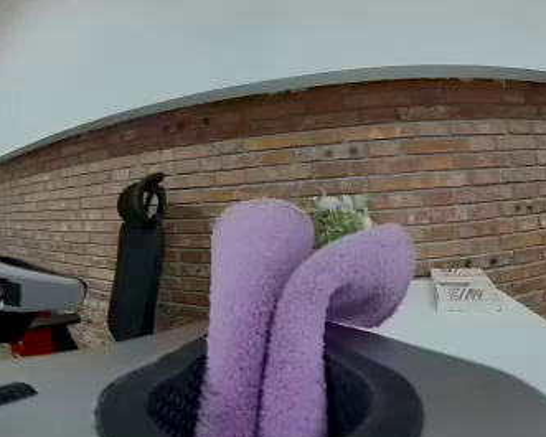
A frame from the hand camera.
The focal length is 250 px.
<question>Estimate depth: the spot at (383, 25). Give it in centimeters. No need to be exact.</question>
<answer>61 centimeters</answer>
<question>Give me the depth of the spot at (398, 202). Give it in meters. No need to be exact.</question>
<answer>0.79 meters</answer>
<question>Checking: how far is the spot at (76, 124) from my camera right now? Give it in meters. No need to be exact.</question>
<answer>0.88 meters</answer>
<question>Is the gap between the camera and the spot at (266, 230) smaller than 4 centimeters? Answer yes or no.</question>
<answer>No</answer>
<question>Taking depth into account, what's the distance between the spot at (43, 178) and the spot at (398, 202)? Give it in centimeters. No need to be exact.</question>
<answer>185 centimeters</answer>
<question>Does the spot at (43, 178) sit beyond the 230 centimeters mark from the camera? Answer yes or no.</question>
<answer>No</answer>
